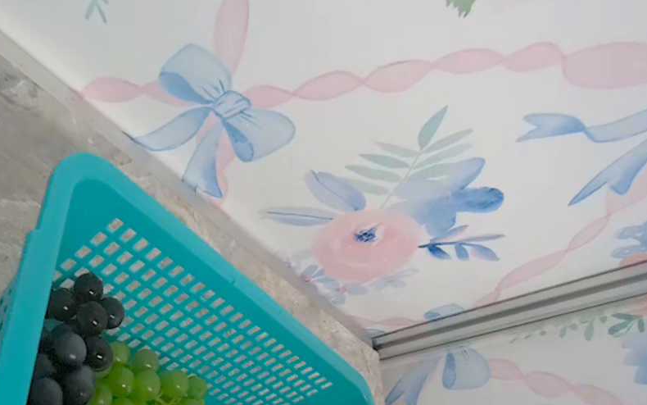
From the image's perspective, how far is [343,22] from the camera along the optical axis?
0.469 m

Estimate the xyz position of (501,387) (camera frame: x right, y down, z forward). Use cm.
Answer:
(22.3, 23.5, 80.4)

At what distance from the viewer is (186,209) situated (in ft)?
1.706

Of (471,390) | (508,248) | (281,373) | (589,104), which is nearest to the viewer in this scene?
(281,373)

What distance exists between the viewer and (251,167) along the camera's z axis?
56.7cm

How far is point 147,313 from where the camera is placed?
0.343m

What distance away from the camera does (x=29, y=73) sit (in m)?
0.401

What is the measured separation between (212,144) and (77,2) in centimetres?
17.3

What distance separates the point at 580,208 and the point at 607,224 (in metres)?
0.048

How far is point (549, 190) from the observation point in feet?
2.186

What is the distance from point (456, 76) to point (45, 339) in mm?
398

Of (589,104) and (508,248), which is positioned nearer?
(589,104)

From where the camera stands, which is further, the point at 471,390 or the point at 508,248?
the point at 471,390

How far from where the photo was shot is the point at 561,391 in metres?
0.774

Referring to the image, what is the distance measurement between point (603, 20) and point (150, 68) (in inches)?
13.29

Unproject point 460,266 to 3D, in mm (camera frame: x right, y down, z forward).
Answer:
(155, 81, 755)

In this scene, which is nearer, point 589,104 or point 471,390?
point 589,104

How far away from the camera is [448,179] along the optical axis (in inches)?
24.68

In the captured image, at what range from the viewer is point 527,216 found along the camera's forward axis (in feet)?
2.277

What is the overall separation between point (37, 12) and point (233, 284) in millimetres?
248

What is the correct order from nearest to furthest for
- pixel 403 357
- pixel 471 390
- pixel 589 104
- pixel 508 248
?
pixel 589 104 → pixel 508 248 → pixel 471 390 → pixel 403 357

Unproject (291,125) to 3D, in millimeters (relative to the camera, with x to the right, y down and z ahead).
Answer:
(-35, -62, 536)

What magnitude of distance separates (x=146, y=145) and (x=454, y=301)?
0.487 m
